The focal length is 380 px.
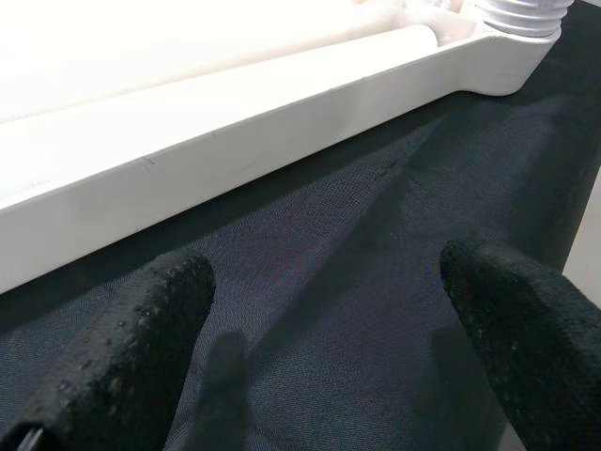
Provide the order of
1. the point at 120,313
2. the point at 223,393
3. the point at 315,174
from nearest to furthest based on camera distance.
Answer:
the point at 120,313 → the point at 223,393 → the point at 315,174

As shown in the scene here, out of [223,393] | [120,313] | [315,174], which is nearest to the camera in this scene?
[120,313]

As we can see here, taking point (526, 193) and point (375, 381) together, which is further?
point (526, 193)

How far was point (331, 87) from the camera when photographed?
0.535 ft

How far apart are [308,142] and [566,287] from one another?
0.437ft

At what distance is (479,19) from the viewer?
0.232 meters

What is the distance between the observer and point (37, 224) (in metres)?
0.115

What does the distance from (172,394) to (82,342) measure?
0.022 meters

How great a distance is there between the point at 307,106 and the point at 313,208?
0.151 feet

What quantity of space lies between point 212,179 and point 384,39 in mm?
150

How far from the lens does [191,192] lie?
0.154 metres

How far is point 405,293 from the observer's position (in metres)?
0.154

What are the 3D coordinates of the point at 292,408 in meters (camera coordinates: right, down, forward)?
(-0.003, 0.059, 0.123)

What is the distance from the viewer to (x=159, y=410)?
0.226 ft

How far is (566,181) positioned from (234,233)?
0.602ft

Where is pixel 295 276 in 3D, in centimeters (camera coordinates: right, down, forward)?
(-0.3, 2.1, 15.5)

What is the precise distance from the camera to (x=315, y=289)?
15.2 cm

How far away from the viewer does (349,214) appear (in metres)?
0.180

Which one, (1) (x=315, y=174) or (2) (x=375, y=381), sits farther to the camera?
(1) (x=315, y=174)

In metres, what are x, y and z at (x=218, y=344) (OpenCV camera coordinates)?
(-0.030, 0.042, 0.134)

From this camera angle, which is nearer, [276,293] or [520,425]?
[520,425]

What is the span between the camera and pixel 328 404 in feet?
0.409

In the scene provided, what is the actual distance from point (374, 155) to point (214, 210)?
0.301 ft
